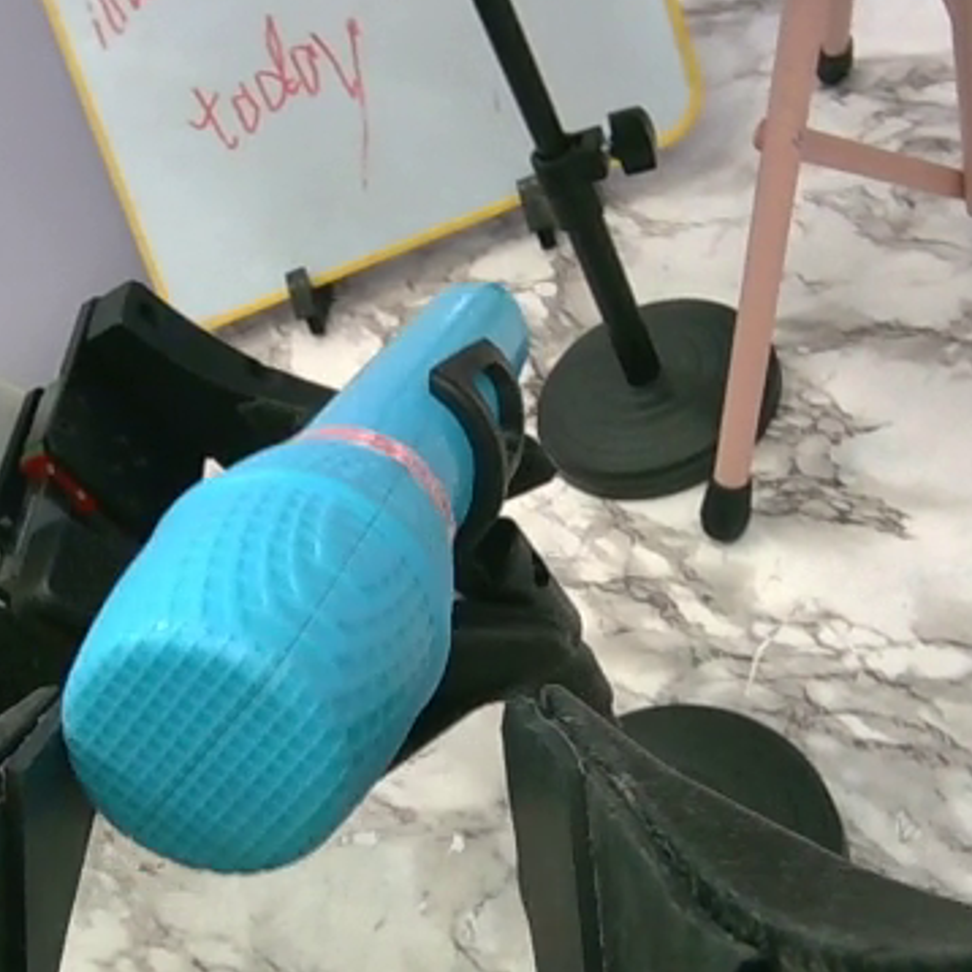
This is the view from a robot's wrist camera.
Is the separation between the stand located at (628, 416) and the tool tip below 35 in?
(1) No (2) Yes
(2) Yes
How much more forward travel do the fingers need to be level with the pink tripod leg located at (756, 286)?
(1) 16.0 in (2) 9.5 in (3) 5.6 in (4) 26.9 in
(2) 9.5 in
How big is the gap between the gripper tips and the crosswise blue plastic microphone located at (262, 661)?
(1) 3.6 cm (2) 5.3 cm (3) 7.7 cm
(1) 3.6 cm
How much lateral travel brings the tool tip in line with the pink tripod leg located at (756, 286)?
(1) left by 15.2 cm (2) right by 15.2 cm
(2) right by 15.2 cm
